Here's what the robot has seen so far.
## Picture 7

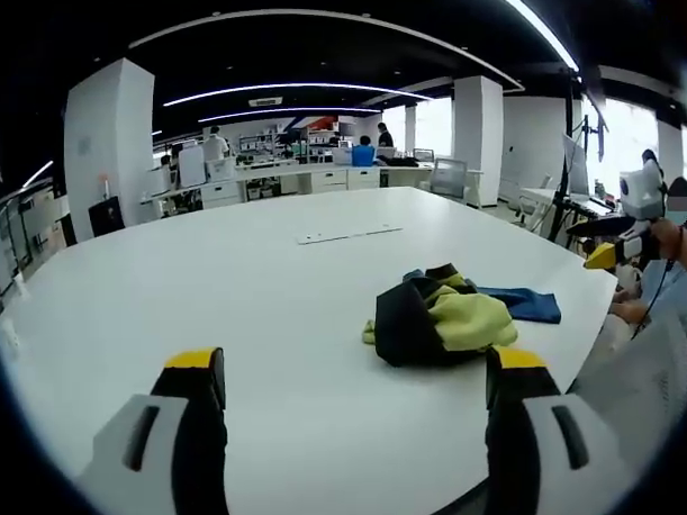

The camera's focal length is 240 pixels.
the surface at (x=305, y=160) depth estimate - 552.1 cm
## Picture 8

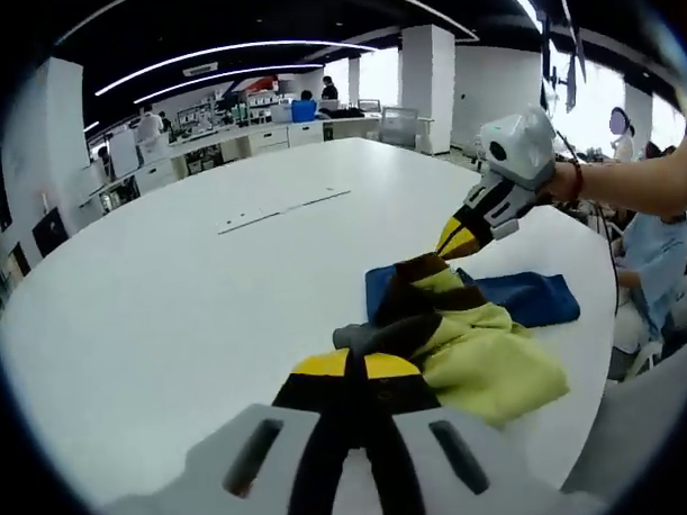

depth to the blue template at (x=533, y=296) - 22.6 cm
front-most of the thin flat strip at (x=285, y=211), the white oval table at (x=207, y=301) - the white oval table
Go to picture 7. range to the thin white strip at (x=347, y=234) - 62.4 cm
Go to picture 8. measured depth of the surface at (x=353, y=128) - 312.5 cm
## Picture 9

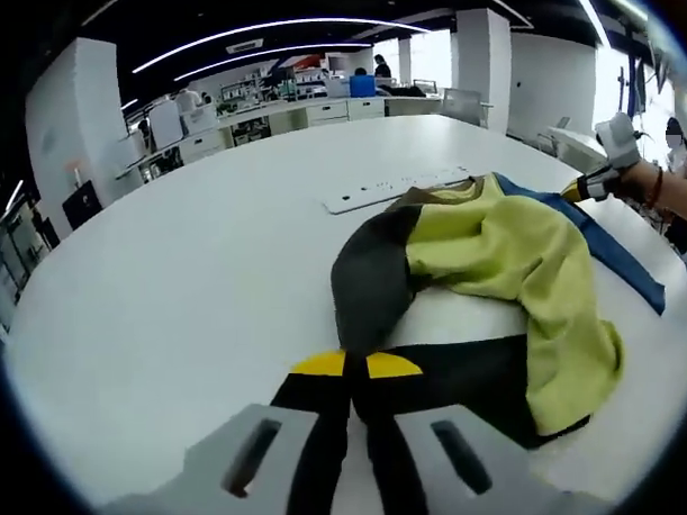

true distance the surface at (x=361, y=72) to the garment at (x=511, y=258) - 457.3 cm
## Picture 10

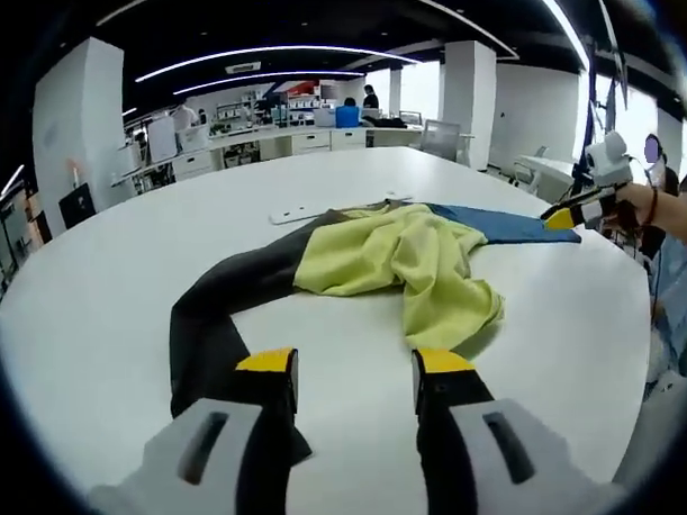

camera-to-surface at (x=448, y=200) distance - 47.1 cm
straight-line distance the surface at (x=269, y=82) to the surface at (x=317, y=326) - 709.5 cm
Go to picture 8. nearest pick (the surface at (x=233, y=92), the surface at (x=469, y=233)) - the surface at (x=469, y=233)
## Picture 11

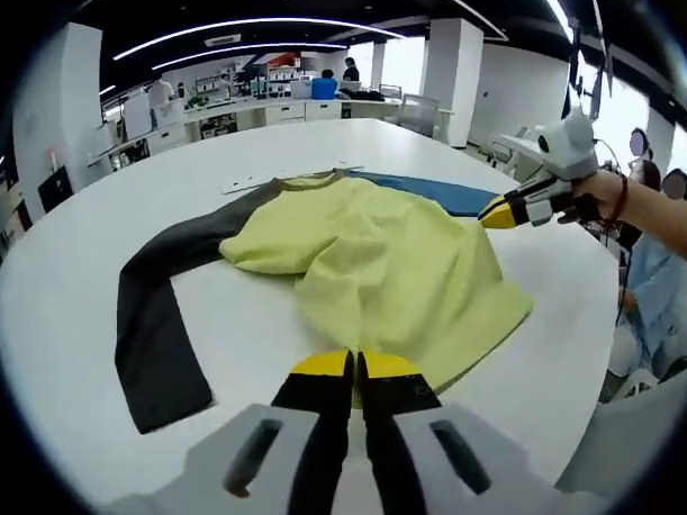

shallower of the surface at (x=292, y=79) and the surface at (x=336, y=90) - the surface at (x=336, y=90)
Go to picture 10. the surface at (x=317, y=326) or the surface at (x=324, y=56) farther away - the surface at (x=324, y=56)
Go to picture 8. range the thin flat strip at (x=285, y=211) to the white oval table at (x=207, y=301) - 23.8 cm
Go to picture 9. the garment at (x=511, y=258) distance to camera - 16.1 cm
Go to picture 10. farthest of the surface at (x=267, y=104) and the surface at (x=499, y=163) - the surface at (x=267, y=104)
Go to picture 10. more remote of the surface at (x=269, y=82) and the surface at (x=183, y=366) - the surface at (x=269, y=82)
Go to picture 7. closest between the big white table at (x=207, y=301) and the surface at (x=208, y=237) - the big white table at (x=207, y=301)
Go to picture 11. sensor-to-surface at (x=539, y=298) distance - 21.7 cm
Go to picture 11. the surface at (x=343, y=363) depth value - 10.1 cm
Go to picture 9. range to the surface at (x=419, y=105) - 250.6 cm
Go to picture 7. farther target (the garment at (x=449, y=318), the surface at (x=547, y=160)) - the surface at (x=547, y=160)
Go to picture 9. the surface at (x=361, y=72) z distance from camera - 330.7 cm
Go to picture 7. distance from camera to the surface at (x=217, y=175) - 203.9 cm
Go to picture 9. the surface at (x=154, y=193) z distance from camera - 48.5 cm
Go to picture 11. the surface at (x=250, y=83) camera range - 426.9 cm
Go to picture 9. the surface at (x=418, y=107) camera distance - 255.0 cm
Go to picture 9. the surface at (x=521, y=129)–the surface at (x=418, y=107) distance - 278.1 cm
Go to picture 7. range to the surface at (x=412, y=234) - 62.7 cm
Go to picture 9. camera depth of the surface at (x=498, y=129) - 321.1 cm
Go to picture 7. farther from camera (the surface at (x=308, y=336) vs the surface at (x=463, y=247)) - the surface at (x=463, y=247)
